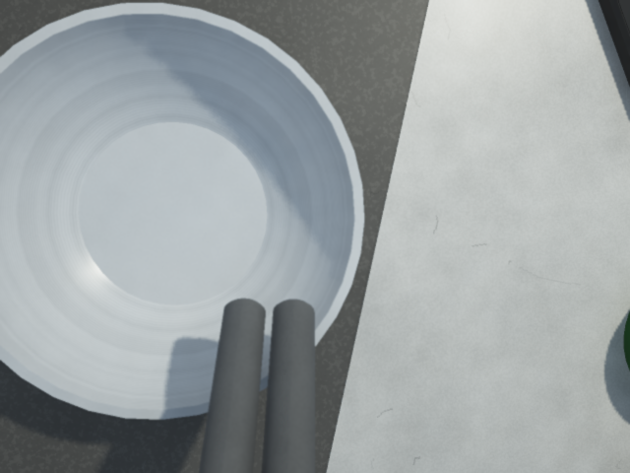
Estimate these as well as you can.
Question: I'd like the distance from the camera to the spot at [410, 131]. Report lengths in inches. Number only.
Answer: 7.4

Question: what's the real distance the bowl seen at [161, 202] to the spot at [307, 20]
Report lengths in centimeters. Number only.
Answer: 8.5

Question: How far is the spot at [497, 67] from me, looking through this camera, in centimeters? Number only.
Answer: 19.0

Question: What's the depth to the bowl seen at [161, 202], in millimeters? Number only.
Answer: 172

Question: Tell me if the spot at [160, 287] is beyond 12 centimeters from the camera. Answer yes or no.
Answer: yes

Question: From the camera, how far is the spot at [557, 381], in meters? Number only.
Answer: 0.203

